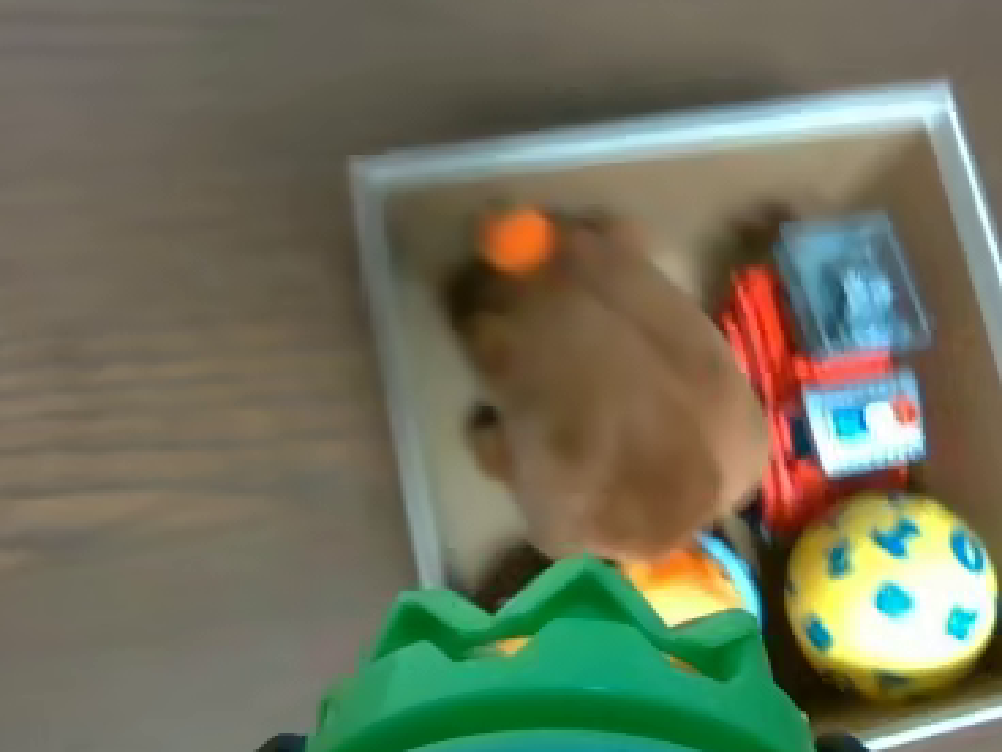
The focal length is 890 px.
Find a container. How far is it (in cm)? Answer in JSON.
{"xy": [845, 153], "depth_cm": 28.1}
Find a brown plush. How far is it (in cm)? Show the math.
Pixel: (613, 429)
Endpoints: (514, 271), (691, 536)
Size in the image = √((691 - 514)² + (536 - 271)²) = 319 px
Real size ≈ 10.1 cm
Distance from the camera = focal length · real size / size in the image = 890 · 10.1 / 319 = 28.2 cm
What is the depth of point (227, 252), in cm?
33.6
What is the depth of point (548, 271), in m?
0.278
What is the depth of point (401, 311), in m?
0.342
